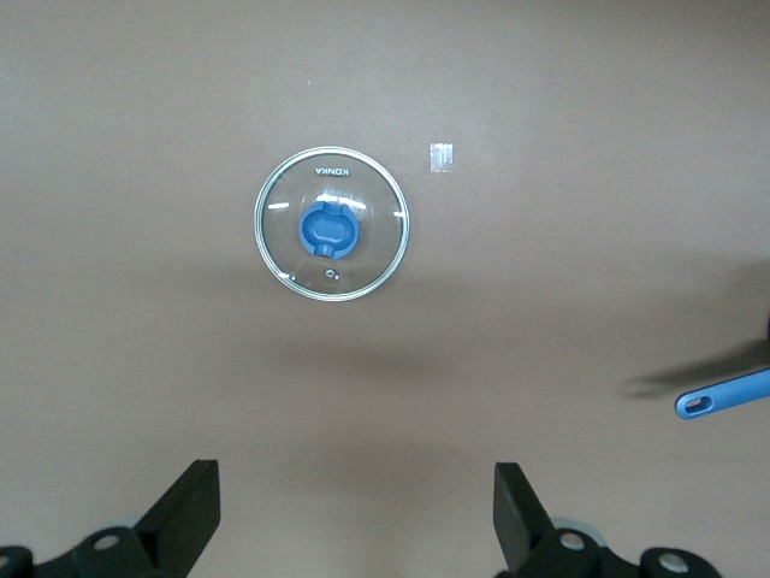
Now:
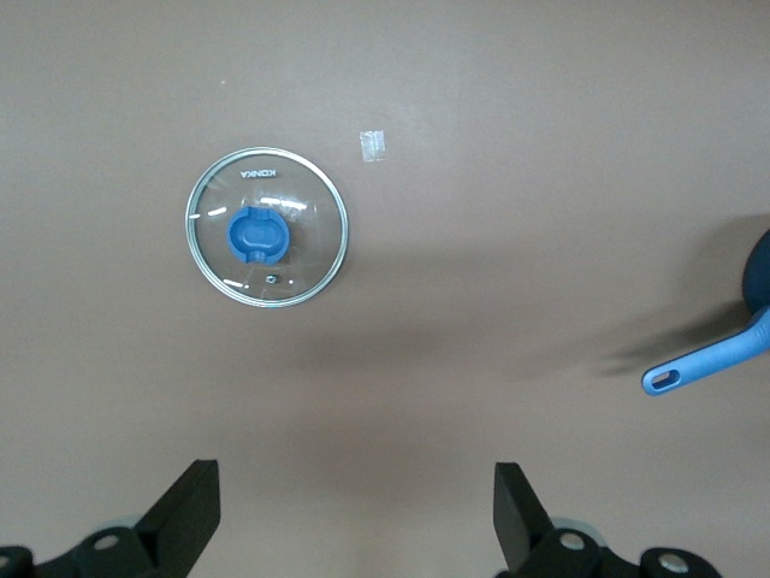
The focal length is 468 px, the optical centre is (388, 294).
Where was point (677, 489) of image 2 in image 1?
[689, 515]
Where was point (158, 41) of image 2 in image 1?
[252, 38]
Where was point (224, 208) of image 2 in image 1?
[290, 202]
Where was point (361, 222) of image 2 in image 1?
[421, 228]
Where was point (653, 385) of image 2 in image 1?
[686, 410]
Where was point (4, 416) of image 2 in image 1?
[48, 381]
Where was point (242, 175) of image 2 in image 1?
[316, 171]
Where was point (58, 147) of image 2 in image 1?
[142, 126]
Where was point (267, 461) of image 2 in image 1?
[299, 451]
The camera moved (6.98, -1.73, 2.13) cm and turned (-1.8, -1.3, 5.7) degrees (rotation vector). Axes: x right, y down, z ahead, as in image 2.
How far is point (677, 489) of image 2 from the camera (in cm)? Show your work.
Same point in image 1: (689, 515)
Lens distortion: small
Without the rotation = (689, 515) rotated by (1.8, 1.3, -5.7) degrees = (720, 469)
Disparity in x = 720 - 677 = 43 px
Pixels from centre = 720 - 388 = 332 px
Depth = (focal length * move right - pixels from centre * move ahead) / disparity = (468 * 6.98 - 332 * 2.13) / 43 = (3266.64 - 707.16) / 43 = 2559.48 / 43 = 59.5 cm
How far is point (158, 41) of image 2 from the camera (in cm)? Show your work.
Same point in image 1: (252, 38)
Lens distortion: small
Without the rotation = (252, 38) rotated by (1.8, 1.3, -5.7) degrees = (236, 35)
Disparity in x = 236 - 158 = 78 px
Pixels from centre = 236 - 388 = -152 px
Depth = (focal length * move right - pixels from centre * move ahead) / disparity = (468 * 6.98 - (-152) * 2.13) / 78 = (3266.64 - (-323.76)) / 78 = 3590.4 / 78 = 46.0 cm
